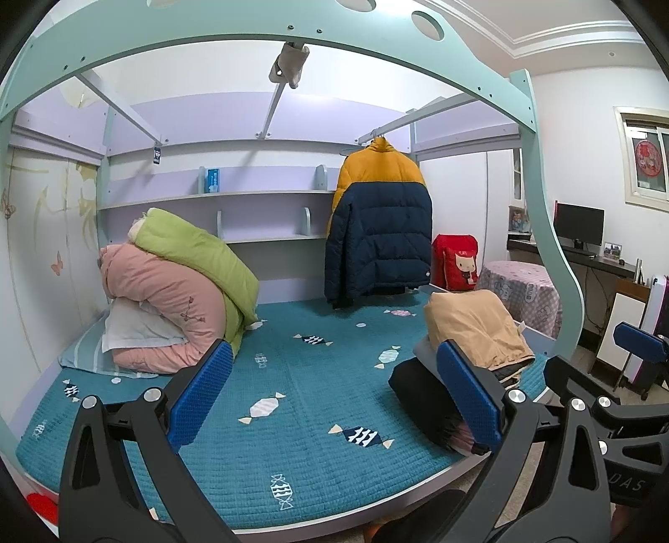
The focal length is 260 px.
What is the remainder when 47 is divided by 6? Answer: The remainder is 5.
I want the depth gap: how far behind the surface at (462,425) is the white pillow seen at (134,330)? Answer in mm. A rough figure will do. Answer: 237 millimetres
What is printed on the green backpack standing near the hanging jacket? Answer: The backpack is red rather than green, and it has a cartoon-like figure on its front.
Kindly provide the distance between the white pillow seen at (134,330) and the pink duvet seen at (163,305). Answer in mm. A rough figure will do. Answer: 161 millimetres
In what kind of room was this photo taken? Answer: It was taken in a bedroom, facing a rounded bed with a curved overhead frame.
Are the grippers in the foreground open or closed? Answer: They are open.
